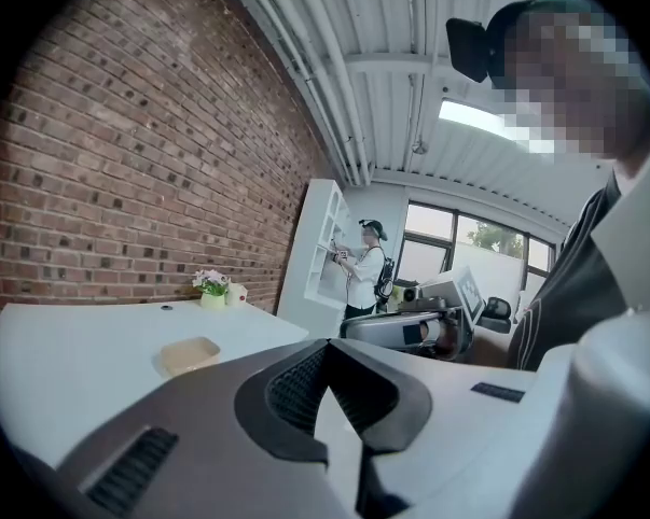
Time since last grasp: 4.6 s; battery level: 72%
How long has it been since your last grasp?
4.6 s
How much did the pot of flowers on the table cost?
I can't tell its price from the photo.
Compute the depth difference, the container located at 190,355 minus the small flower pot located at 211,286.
-0.35 metres.
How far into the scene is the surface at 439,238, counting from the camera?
Maybe 2.56 metres.
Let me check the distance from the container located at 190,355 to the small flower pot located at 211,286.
Somewhere around 0.41 metres.
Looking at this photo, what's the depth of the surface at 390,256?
The depth is 2.48 metres.
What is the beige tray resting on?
The white table.
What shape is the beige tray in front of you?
Roughly rectangular, with rounded corners.
